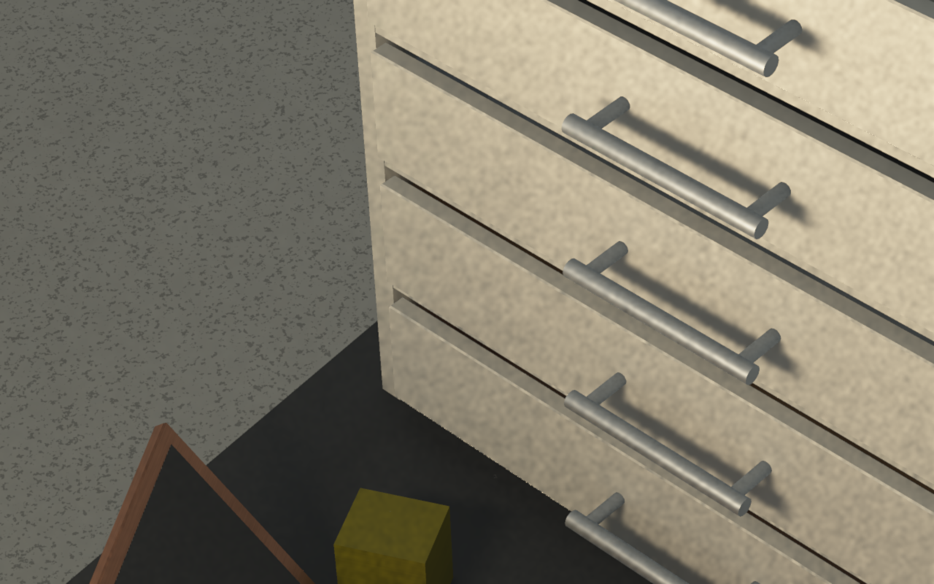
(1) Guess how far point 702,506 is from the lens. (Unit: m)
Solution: 1.40 meters
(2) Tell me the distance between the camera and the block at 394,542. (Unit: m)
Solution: 1.43 meters
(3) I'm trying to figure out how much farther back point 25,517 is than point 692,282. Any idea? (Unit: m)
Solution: 1.43 meters
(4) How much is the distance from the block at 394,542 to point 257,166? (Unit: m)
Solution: 1.78 meters
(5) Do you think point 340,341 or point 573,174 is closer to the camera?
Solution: point 573,174
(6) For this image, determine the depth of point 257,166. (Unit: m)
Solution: 3.16 meters
